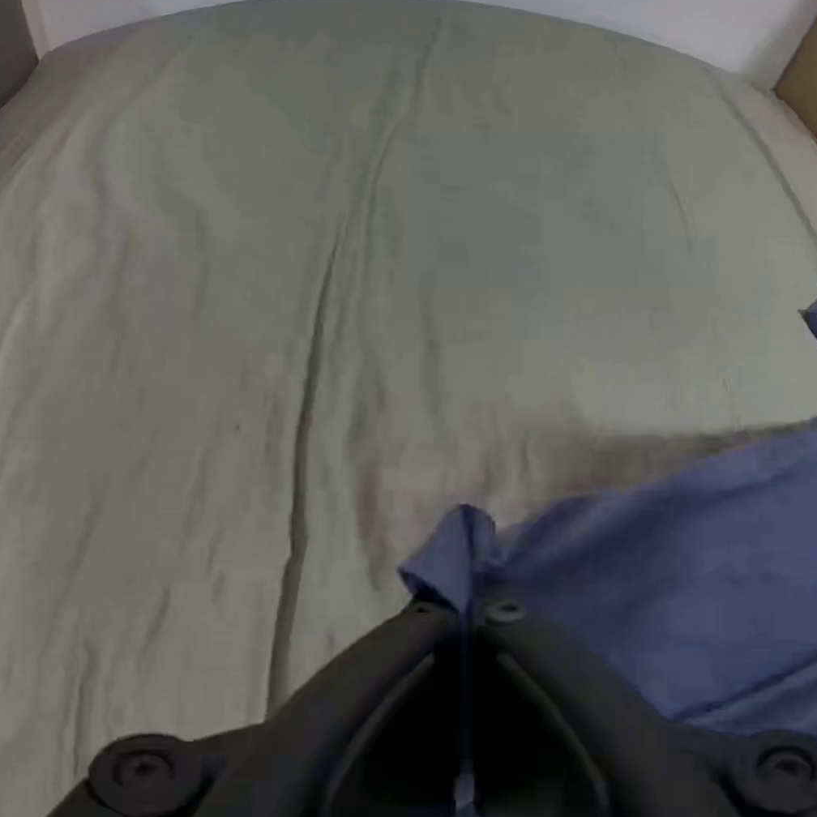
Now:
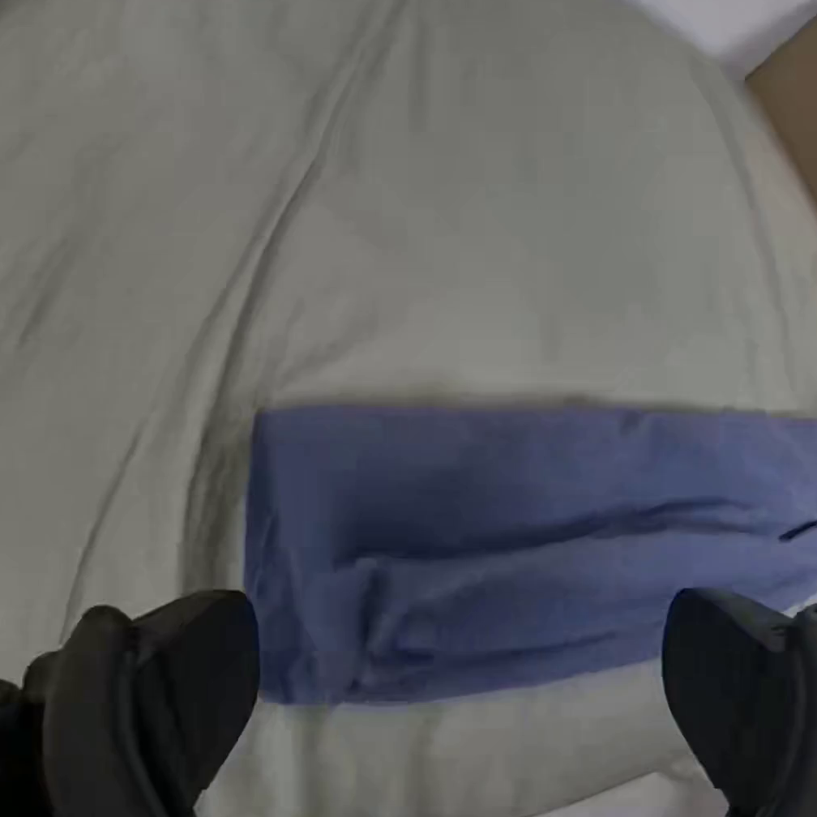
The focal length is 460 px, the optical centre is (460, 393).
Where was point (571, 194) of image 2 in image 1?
[629, 439]
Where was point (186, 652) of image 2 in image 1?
on the gripper
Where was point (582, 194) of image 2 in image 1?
[644, 428]
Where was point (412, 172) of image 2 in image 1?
[414, 510]
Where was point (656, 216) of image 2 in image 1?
[740, 400]
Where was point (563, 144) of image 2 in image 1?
[611, 344]
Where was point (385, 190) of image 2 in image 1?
[384, 557]
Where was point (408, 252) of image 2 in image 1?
hidden
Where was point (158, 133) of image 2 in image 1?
[106, 524]
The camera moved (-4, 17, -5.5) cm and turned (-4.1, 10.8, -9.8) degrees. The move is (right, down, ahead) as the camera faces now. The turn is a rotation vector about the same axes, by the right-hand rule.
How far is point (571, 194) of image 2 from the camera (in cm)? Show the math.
Match in image 1: (629, 439)
Lens distortion: too large to triangulate
Estimated depth: about 32.2 cm
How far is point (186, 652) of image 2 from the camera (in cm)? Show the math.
Match in image 1: it moves with the camera, so can't triangulate
Estimated depth: about 6.1 cm
